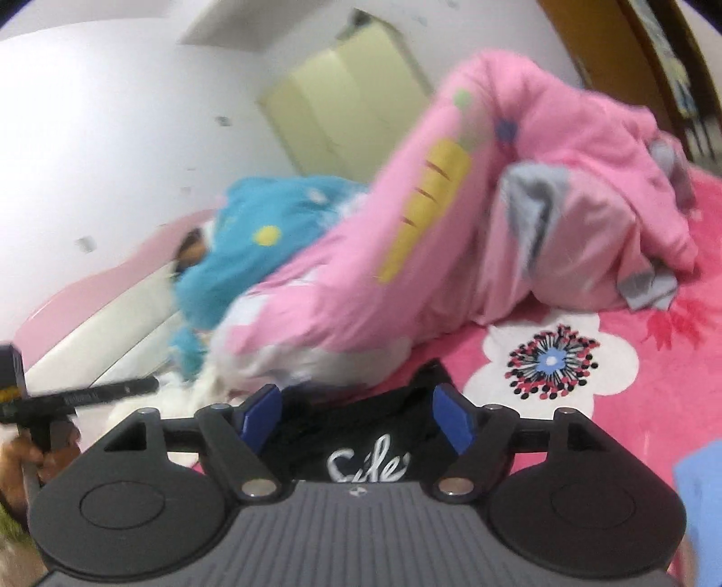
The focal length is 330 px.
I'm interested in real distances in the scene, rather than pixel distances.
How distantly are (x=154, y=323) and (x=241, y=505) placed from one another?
1381 mm

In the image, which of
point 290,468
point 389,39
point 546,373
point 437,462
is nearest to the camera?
point 437,462

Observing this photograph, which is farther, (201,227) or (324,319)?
(201,227)

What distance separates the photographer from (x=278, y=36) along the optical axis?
2041mm

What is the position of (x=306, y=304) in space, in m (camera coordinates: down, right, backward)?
(-0.011, -0.079, -0.522)

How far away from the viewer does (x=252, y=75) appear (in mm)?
2084

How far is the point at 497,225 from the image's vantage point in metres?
0.45

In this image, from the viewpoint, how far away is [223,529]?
0.04 meters

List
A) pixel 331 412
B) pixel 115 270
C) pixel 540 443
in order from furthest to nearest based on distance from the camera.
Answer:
1. pixel 115 270
2. pixel 331 412
3. pixel 540 443

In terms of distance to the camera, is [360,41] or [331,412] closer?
[331,412]

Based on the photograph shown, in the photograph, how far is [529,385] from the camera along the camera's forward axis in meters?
0.39

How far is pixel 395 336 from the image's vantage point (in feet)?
1.65

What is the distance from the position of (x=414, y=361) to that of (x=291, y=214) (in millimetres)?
516

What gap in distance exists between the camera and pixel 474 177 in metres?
0.48

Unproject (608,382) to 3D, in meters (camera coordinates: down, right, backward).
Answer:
(0.084, 0.296, -0.312)

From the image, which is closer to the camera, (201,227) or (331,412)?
(331,412)

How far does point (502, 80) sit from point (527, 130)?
0.398 ft

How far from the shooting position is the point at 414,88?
169.4cm

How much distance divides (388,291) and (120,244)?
131.2 centimetres

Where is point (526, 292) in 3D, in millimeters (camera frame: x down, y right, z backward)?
(-27, 248, -454)

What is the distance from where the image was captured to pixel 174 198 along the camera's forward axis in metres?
1.45

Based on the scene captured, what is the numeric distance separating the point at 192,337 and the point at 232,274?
0.23 metres

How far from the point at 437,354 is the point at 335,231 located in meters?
0.41
